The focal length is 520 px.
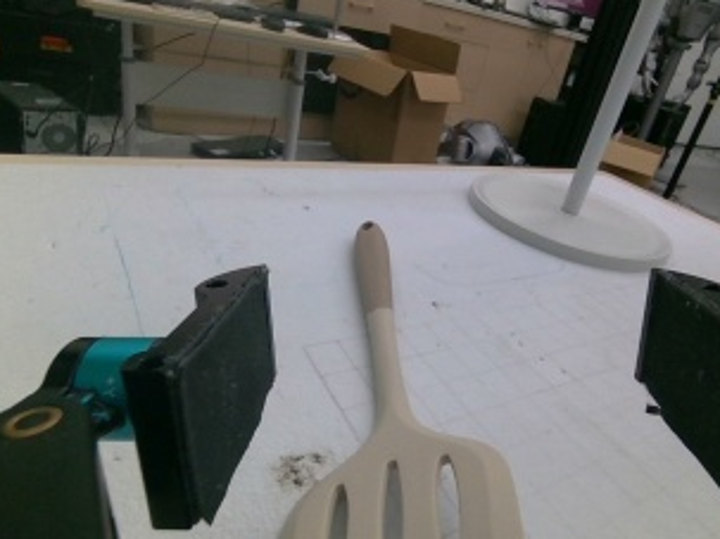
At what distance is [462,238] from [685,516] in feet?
0.88

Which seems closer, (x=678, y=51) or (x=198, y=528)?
(x=198, y=528)

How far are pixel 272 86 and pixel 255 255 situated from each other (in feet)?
6.08

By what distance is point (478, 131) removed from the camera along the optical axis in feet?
8.85

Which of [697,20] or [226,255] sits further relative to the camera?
[697,20]

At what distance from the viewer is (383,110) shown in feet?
7.96

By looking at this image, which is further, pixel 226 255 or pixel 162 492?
pixel 226 255

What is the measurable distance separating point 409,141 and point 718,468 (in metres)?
2.46

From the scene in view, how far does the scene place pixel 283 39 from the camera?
1.53 metres

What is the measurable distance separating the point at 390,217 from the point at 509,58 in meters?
3.21

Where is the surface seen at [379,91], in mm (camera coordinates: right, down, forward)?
(91, -804, 2332)

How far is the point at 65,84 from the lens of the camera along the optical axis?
91.57 inches

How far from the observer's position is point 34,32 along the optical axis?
87.02 inches

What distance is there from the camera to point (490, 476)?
0.530 ft

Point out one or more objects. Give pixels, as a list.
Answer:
- spatula [400, 461]

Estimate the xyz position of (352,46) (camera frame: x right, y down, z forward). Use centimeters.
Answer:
(-1.9, -70.8, 164.4)

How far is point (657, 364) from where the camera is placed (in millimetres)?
91

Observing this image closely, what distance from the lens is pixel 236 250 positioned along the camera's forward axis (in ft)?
1.14
